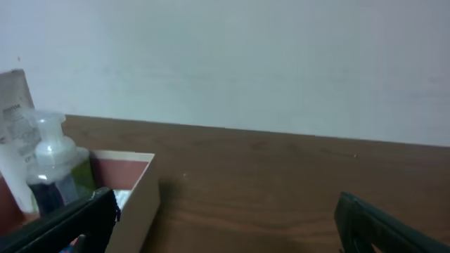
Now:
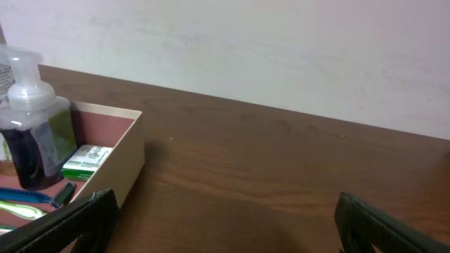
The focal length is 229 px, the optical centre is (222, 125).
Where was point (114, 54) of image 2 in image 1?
[126, 98]
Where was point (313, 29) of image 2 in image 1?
[310, 56]
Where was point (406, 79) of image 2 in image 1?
[409, 92]
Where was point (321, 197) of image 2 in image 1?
hidden
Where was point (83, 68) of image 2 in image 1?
[98, 113]
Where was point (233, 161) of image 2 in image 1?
[247, 192]
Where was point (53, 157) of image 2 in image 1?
hidden
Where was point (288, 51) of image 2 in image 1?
[289, 79]
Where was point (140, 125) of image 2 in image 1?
[154, 166]
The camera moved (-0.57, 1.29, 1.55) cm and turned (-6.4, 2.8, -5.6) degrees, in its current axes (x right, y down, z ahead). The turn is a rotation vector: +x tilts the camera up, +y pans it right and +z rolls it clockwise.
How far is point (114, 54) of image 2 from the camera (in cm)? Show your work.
In image 1: (126, 98)
Lens distortion: small
With the camera's turn undone = (126, 98) rotated by (6.4, -2.8, 5.6) degrees = (115, 60)
Disparity in y = 60 - 54 = 6 px, too small to triangulate
Depth by eye ~ 60.1 cm
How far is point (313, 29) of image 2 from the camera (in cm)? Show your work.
In image 1: (310, 56)
Lens distortion: small
With the camera's turn undone = (310, 56) rotated by (6.4, -2.8, 5.6) degrees = (308, 37)
Disparity in y = 37 - 29 = 8 px, too small to triangulate
Depth by eye ~ 50.0 cm
